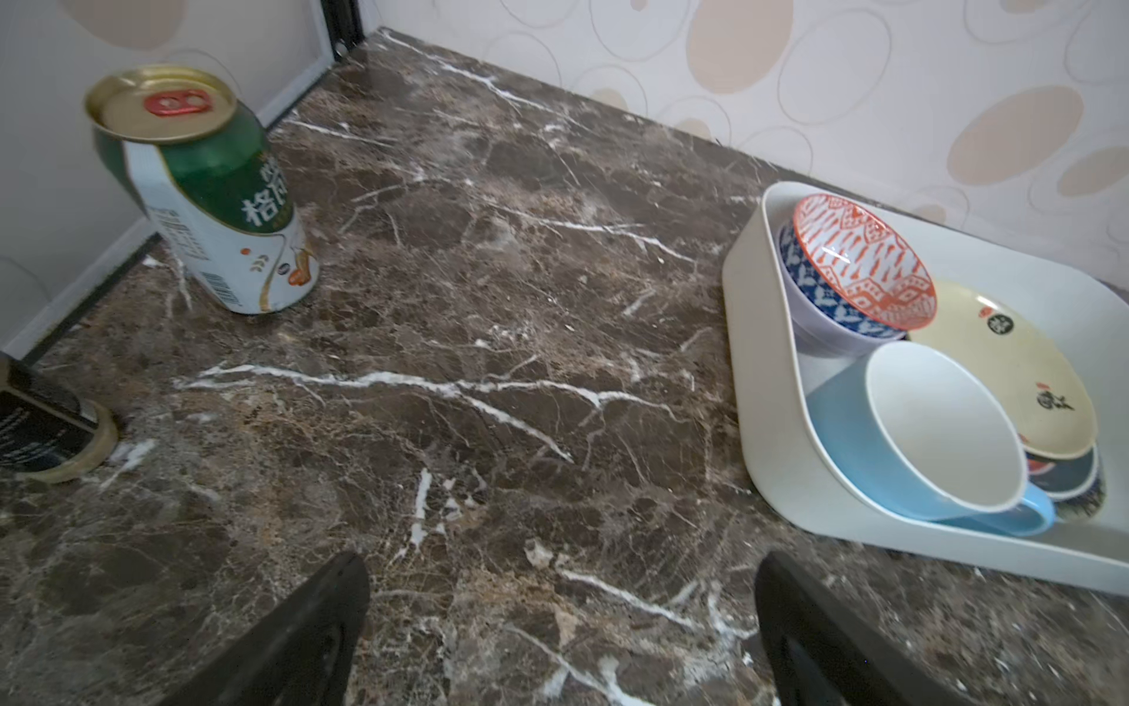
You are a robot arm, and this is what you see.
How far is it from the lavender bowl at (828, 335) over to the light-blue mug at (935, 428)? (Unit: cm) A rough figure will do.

roughly 8 cm

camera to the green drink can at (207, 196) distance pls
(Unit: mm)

Approximately 185 mm.

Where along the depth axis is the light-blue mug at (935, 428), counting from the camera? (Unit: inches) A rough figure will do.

The light-blue mug at (935, 428) sits about 9 in away.

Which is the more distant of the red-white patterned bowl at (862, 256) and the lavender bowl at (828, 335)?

The red-white patterned bowl, by depth.

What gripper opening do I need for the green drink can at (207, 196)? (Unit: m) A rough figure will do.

About 0.06 m across.

